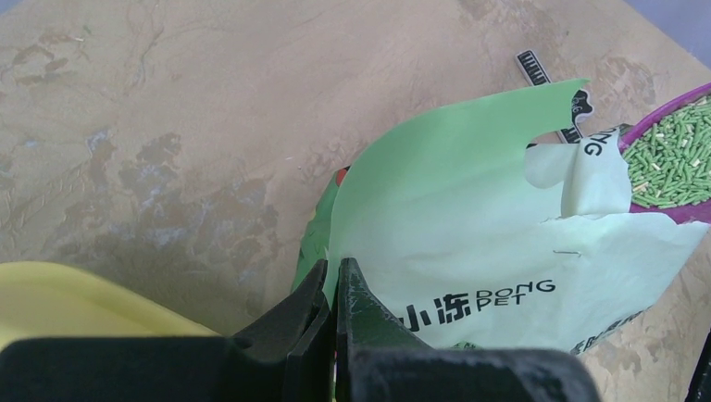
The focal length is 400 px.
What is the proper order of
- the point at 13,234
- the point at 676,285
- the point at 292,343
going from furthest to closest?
1. the point at 676,285
2. the point at 13,234
3. the point at 292,343

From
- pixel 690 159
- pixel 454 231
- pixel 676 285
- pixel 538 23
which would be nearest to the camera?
pixel 454 231

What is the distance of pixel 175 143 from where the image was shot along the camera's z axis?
34.2cm

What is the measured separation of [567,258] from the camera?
0.161m

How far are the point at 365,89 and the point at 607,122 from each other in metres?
0.281

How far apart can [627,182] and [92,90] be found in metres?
0.394

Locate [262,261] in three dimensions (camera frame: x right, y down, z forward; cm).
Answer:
(-7.7, 5.0, 33.0)

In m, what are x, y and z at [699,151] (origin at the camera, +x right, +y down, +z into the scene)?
(0.154, -0.022, 0.175)

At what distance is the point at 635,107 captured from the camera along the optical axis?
457 millimetres

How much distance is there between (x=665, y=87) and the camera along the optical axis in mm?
476

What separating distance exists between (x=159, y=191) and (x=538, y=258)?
0.958 ft

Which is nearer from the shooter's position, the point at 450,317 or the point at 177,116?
the point at 450,317

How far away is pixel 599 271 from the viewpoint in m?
0.166

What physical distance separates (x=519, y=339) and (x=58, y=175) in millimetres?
351

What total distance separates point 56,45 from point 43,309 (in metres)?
0.268

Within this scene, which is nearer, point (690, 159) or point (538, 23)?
point (690, 159)

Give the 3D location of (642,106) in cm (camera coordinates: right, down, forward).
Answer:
(33.8, -11.2, 46.0)

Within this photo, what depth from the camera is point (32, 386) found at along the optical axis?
30 millimetres

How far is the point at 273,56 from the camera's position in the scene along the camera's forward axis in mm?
383

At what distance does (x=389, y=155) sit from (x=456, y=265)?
0.054 metres

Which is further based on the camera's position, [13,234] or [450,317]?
[13,234]

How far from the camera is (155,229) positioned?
32.0 cm

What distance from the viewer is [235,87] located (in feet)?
1.204
